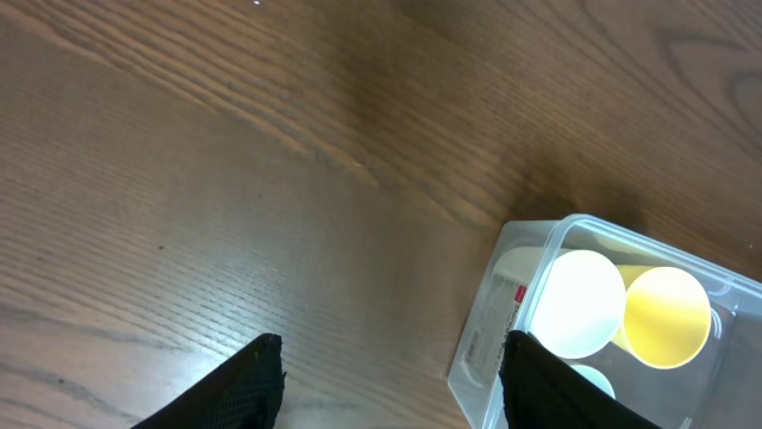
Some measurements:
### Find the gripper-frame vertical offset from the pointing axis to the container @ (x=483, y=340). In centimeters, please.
14.7 centimeters down.

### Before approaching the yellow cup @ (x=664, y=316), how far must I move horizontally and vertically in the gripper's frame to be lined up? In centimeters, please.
22.1 centimeters to the right, 13.0 centimeters down.

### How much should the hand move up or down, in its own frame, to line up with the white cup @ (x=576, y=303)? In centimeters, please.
10.5 centimeters down.

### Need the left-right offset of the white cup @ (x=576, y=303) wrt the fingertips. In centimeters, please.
13.8 centimeters to the right.

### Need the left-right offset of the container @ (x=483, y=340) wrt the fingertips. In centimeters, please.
7.8 centimeters to the right.

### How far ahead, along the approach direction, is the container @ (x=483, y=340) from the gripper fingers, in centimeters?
Around 15.7 centimeters.

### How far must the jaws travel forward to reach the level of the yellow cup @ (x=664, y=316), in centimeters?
Around 16.5 centimeters.

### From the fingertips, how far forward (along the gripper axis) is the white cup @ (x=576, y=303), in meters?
Around 0.149 meters.

